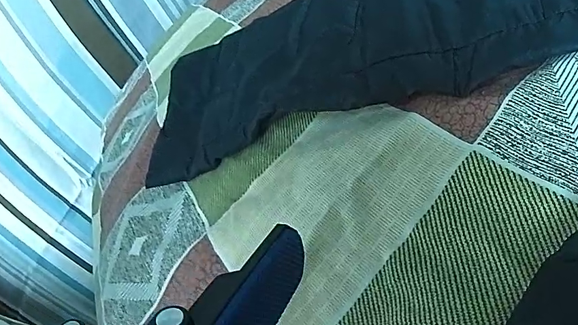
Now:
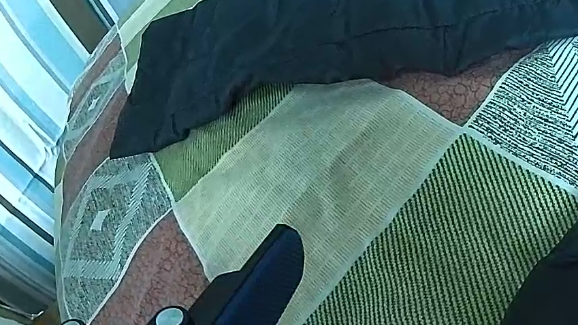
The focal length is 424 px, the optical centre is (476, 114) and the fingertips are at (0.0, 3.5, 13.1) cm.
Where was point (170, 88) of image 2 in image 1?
[200, 120]
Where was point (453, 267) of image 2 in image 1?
[464, 276]
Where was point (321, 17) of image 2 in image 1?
[339, 46]
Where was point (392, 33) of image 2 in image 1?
[405, 58]
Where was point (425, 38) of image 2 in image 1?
[436, 62]
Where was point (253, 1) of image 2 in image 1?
[275, 34]
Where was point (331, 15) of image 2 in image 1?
[348, 44]
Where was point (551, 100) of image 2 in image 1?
[555, 114]
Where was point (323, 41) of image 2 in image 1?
[341, 69]
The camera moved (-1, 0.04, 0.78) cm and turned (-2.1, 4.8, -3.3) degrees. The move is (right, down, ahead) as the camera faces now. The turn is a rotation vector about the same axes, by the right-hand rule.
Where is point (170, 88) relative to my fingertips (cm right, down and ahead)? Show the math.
Same point in image 1: (200, 120)
Lens distortion: too large to triangulate
Depth ~ 20.5 cm
Right of the camera ~ -18.4 cm
Down from the camera ~ -1.5 cm
From the fingertips = (right, down, depth) - fingertips = (-18.4, -1.5, 20.5) - (0.0, 3.5, 13.1) = (-18.4, -5.0, 7.4) cm
Between the fingers? no
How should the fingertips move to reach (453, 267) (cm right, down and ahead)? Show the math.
Same point in image 1: (464, 276)
Lens distortion: small
Without the rotation = (464, 276) rotated by (2.1, -4.8, 3.3) degrees = (420, 257)
Shift in x = 420 - 453 = -33 px
Pixels from centre = 420 - 476 = -56 px
Depth = (focal length * move right - pixels from centre * move ahead) / shift = (424 * (-1) - (-56) * 0.78) / (-33) = (-424 - (-43.68)) / (-33) = -380.32 / (-33) = 11.5 cm
Right of the camera ~ -0.7 cm
Down from the camera ~ 4.4 cm
From the fingertips = (right, down, depth) - fingertips = (-0.7, 4.4, 11.5) - (0.0, 3.5, 13.1) = (-0.7, 0.9, -1.6) cm
Between the fingers? yes
